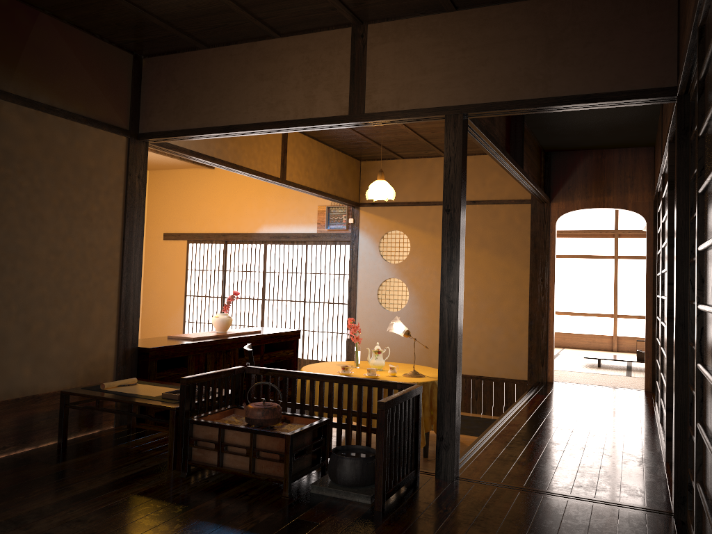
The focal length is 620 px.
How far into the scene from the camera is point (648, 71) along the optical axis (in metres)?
3.04

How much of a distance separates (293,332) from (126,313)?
2187mm

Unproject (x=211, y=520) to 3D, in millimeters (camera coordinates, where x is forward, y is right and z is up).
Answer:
(2667, -624, -1174)

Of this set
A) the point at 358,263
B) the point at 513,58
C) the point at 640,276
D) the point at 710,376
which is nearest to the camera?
the point at 710,376

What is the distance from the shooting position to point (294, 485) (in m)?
3.15

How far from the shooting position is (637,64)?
3.07 m

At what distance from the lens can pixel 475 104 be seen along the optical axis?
11.1 feet

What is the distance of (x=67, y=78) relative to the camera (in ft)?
12.6

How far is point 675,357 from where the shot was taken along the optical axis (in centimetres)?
291

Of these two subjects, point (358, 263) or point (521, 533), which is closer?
point (521, 533)

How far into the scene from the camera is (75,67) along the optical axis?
390 centimetres

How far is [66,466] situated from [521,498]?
2406 millimetres

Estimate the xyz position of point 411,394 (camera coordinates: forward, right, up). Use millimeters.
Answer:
(3202, 291, -756)

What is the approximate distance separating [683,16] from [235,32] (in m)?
2.53

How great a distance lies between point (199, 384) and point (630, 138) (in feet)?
16.2

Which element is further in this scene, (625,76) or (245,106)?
(245,106)

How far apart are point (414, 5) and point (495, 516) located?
268 centimetres

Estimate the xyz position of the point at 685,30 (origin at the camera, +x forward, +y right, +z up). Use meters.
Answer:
(2.65, 1.41, 0.94)

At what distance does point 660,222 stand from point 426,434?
282cm

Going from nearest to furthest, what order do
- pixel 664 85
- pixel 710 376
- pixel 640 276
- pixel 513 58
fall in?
pixel 710 376 < pixel 664 85 < pixel 513 58 < pixel 640 276

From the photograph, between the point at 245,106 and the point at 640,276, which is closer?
the point at 245,106

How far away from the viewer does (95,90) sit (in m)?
4.05

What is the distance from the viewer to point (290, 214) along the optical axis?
8.34 meters
